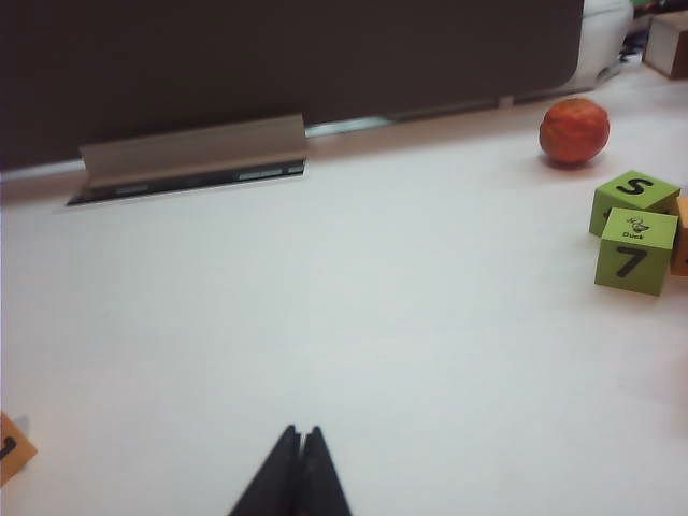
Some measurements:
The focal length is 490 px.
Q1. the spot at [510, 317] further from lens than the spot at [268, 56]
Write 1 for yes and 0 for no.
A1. 0

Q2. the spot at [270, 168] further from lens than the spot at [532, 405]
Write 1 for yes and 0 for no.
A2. 1

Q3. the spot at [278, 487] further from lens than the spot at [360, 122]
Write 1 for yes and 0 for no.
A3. 0

